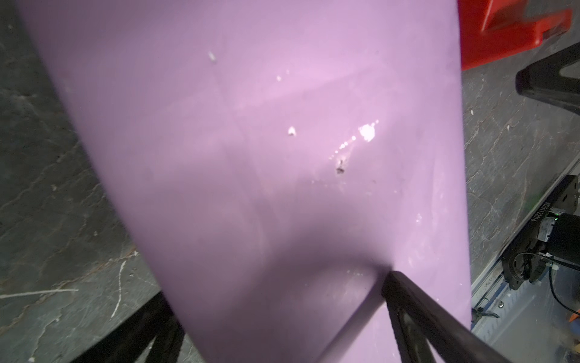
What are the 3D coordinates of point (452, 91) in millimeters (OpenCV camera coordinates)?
(63, -29, 78)

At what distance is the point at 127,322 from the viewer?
65mm

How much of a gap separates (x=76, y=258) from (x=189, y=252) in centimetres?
10.4

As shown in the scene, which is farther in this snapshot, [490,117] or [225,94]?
[490,117]

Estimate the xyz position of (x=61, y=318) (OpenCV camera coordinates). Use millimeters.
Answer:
(-122, 73, 108)

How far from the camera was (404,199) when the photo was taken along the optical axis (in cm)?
7.9

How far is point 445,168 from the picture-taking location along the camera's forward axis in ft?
0.285

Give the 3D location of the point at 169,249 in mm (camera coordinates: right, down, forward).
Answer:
(-31, 19, 52)

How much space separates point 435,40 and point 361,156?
0.042 metres

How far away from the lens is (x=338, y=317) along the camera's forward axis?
0.079m

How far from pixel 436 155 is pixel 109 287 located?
0.178 meters

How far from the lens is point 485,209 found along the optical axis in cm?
25.6

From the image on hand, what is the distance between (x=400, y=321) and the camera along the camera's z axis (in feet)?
0.279

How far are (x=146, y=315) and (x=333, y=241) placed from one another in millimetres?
68

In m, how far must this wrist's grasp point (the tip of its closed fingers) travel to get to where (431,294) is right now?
0.074

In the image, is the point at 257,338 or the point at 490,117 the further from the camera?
the point at 490,117

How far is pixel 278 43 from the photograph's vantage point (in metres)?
0.045

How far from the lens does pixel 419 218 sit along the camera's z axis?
0.283ft

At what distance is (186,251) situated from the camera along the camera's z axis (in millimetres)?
53

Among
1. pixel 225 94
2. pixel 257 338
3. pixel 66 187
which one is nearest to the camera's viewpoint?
pixel 225 94

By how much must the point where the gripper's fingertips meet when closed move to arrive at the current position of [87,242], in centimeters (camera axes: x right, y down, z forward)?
(-10.7, -1.6, 1.3)

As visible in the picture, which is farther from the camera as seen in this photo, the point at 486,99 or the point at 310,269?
the point at 486,99

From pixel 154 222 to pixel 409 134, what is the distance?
0.262 ft

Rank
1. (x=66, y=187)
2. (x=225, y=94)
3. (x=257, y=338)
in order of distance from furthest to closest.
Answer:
(x=66, y=187) > (x=257, y=338) > (x=225, y=94)

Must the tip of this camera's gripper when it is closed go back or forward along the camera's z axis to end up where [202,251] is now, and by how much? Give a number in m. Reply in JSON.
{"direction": "back", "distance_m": 0.040}

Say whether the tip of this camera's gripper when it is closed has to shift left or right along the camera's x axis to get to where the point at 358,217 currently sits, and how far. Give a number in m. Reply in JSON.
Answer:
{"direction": "right", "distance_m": 0.025}

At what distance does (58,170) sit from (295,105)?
4.95 inches
